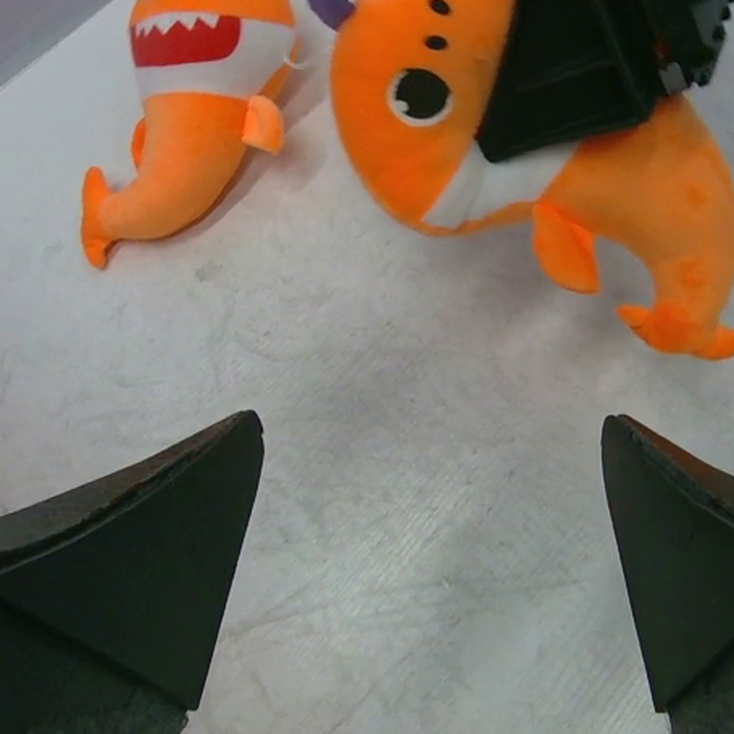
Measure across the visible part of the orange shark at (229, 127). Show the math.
Real span ≈ 9.2 cm
Edge pixels: (144, 103), (282, 142)
Apparent span = √((282 − 144)² + (142 − 103)²) = 143 px
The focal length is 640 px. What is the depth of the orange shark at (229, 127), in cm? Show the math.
Distance from the camera = focal length × real span / apparent span = 640 × 9.2 / 143 = 41.2 cm
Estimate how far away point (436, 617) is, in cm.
34.9
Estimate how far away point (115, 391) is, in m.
0.408
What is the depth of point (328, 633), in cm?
35.0
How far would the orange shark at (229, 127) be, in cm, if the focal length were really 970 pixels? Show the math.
Distance from the camera = focal length × real span / apparent span = 970 × 9.2 / 143 = 62.4 cm
